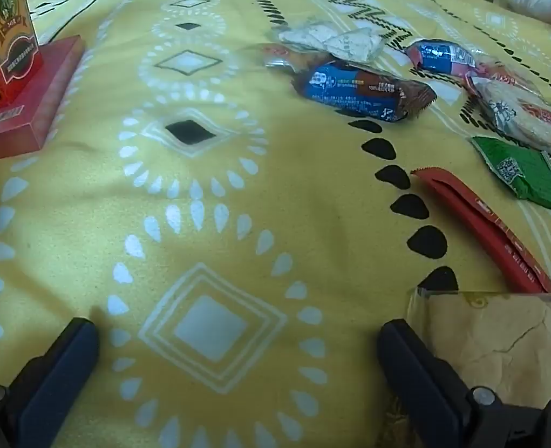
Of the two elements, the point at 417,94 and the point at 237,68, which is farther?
the point at 237,68

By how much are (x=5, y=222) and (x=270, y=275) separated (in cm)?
11.7

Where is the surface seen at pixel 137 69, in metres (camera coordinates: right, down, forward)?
(-0.094, -0.110, 0.200)

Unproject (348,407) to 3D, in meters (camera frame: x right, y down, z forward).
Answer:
(0.022, 0.051, 0.081)

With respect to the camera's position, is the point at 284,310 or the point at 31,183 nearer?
the point at 284,310

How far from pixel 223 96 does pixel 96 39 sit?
0.620ft

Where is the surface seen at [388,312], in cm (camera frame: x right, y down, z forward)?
(3.8, 2.9, 10.2)

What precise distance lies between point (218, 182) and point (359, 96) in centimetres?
9.6

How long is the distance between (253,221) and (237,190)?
0.016 metres

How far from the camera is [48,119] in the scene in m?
0.157

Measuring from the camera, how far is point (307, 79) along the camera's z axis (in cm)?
18.1

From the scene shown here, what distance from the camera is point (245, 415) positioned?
0.078 meters

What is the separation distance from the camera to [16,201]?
0.117 metres

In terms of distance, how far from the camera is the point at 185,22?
26.9 cm

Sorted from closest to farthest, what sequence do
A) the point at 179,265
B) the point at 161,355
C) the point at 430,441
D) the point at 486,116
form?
the point at 430,441 → the point at 161,355 → the point at 179,265 → the point at 486,116

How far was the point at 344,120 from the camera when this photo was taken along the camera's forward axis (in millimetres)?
168

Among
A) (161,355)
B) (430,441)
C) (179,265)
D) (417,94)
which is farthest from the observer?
(417,94)

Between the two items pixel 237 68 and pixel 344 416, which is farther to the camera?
pixel 237 68

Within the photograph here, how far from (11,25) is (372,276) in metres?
0.254

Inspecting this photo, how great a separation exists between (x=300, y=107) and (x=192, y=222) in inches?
3.75

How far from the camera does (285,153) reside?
14.6 cm

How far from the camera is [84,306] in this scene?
92 mm

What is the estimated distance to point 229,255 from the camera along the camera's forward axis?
0.111m
